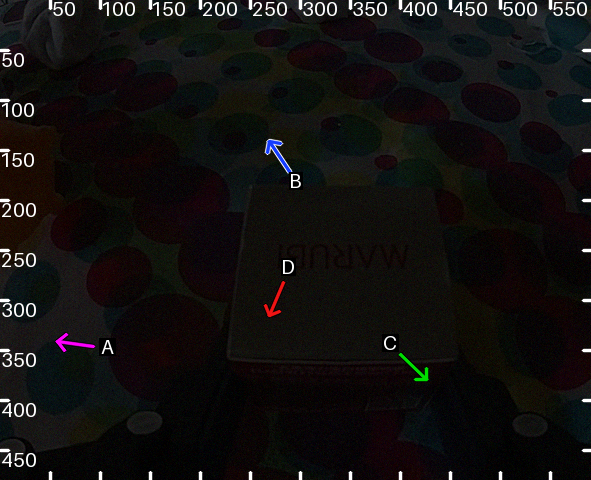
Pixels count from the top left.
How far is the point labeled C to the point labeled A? Around 11.1 cm.
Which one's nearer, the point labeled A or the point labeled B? the point labeled A
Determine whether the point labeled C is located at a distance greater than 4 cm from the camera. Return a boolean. true
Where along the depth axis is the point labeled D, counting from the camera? Looks like 9.2 cm.
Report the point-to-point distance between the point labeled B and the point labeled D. 10.4 cm
